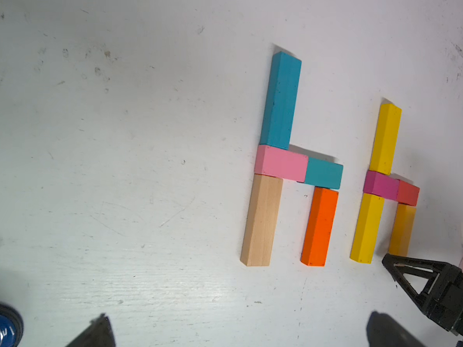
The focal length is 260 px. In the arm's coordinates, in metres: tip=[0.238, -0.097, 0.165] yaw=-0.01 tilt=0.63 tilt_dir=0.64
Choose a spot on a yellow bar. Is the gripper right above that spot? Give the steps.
Yellow bar: pixel (372, 205)
Where the gripper would land: (156, 225)
Gap right in the image ≈ 0.287 m
Gap up in the image ≈ -0.010 m, after correcting for the viewing angle (in raw pixels, the point is above the landing spot)
Image right, in the arm's axes = (cos(yaw), sin(yaw)) = (cos(-0.01), sin(-0.01)) = (1.000, -0.010)
Image up, in the arm's axes = (-sin(yaw), cos(yaw)) = (0.010, 1.000)
Move = gap right * image right + gap up * image up = 0.287 * (1.000, -0.010) + (-0.010) * (0.010, 1.000) = (0.287, -0.013) m
Goal = tip + move = (0.238, -0.097) + (0.287, -0.013) = (0.525, -0.110) m
Distance to move = sqrt(0.287^2 + (-0.013)^2) = 0.287 m
Lined up (within 0.02 m)? 0.287 >= 0.02, so no
